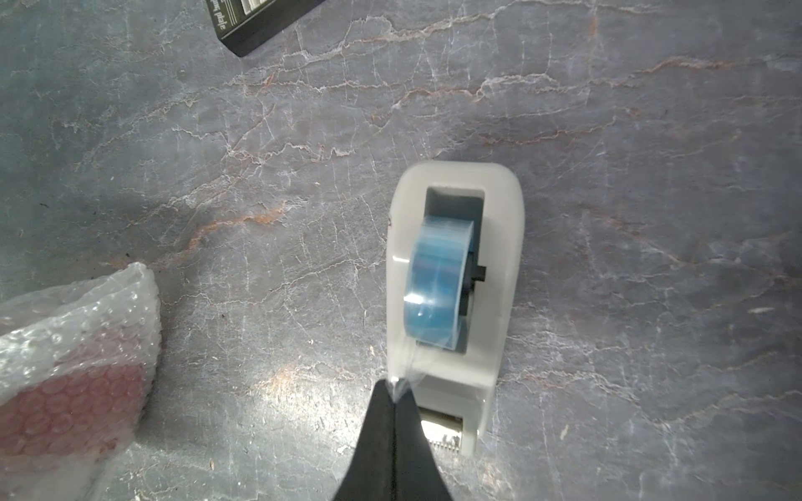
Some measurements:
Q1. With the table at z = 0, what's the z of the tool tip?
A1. 6.9 cm

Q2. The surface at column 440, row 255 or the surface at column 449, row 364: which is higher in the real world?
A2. the surface at column 440, row 255

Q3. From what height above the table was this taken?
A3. 16.4 cm

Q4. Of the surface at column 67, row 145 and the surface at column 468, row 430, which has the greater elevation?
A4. the surface at column 468, row 430

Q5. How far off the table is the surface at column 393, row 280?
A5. 4.4 cm

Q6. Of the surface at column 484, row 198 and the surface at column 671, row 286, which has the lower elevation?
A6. the surface at column 671, row 286

